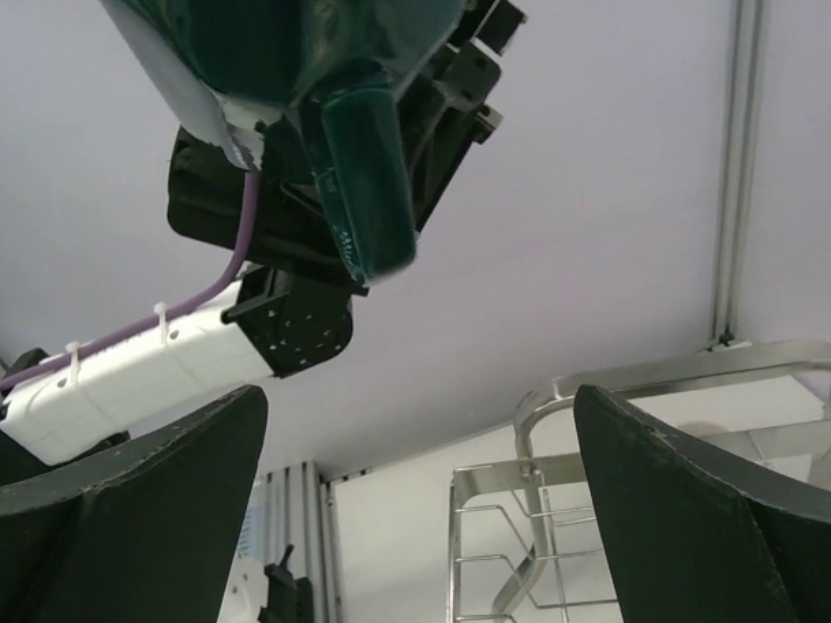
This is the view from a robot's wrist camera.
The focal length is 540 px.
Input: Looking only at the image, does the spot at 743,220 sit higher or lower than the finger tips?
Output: The spot at 743,220 is higher in the image.
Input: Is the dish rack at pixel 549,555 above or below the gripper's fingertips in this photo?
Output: In the photo, the dish rack at pixel 549,555 is below the gripper's fingertips.
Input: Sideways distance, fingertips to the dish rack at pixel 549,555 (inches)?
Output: The left/right gap between the gripper fingers and the dish rack at pixel 549,555 measures 3.6 inches right.
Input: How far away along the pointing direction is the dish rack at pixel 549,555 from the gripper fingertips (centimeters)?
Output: The axial distance from the jaws to the dish rack at pixel 549,555 is 4.3 centimeters.
